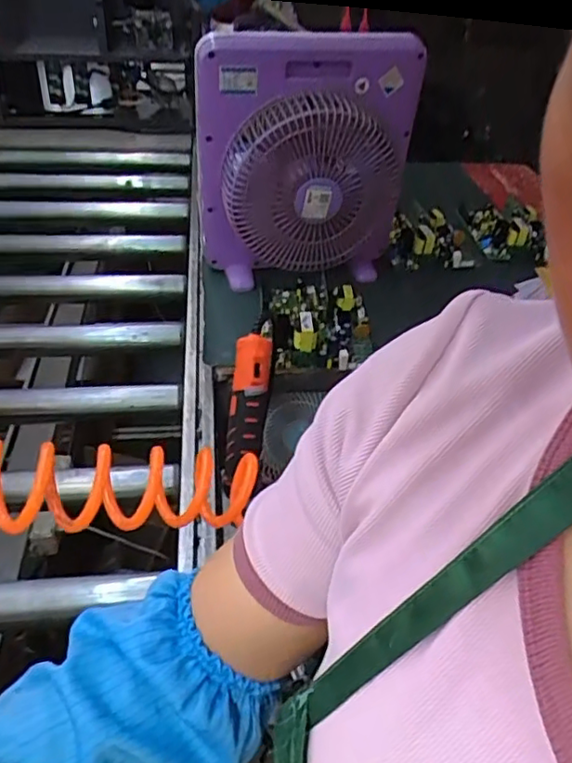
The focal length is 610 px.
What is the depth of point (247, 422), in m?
0.700
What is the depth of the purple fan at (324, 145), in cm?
90.3
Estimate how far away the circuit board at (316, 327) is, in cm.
88.9
